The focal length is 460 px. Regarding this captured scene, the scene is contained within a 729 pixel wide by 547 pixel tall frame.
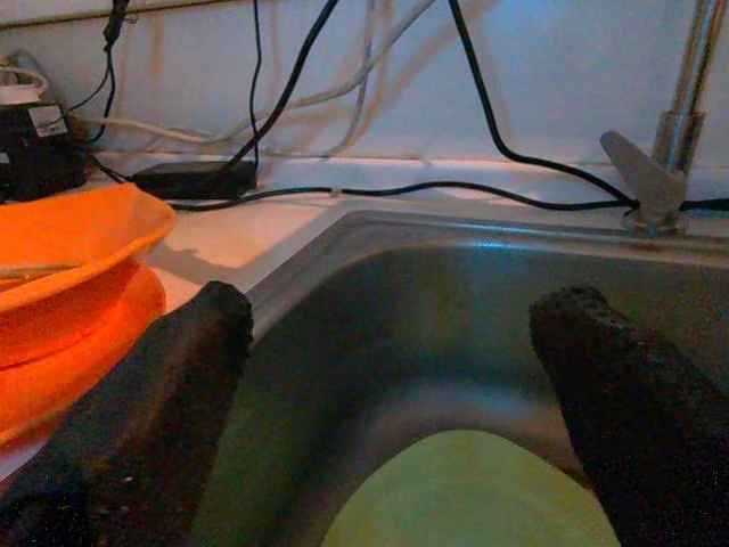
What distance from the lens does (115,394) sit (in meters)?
0.062

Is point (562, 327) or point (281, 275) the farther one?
point (281, 275)

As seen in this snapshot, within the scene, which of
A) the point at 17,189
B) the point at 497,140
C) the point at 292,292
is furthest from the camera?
the point at 17,189

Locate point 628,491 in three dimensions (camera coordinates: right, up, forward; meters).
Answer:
(0.041, -0.035, 0.072)

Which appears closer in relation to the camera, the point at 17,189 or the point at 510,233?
the point at 510,233

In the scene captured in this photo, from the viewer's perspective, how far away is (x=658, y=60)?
0.348m

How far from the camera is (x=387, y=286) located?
0.375m

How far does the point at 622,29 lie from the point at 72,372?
434mm

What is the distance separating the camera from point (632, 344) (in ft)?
0.240

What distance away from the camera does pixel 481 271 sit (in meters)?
0.380

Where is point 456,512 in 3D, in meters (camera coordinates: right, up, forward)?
(0.064, -0.175, 0.328)

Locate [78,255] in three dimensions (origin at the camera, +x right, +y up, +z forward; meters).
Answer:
(-0.199, 0.009, 0.313)

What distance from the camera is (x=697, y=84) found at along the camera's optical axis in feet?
1.050

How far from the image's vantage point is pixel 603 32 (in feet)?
1.161

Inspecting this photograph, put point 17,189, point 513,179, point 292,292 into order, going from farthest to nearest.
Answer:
point 17,189 → point 513,179 → point 292,292

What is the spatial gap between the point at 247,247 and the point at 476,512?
268 mm

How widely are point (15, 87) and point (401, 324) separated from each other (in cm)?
54.9

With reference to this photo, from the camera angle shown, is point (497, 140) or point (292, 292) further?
point (497, 140)

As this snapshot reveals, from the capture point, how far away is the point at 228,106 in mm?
505

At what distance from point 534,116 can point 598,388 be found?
37.1 cm

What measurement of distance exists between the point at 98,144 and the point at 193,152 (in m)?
0.161

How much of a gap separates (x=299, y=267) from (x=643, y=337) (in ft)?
0.945

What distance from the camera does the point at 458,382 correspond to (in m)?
0.414
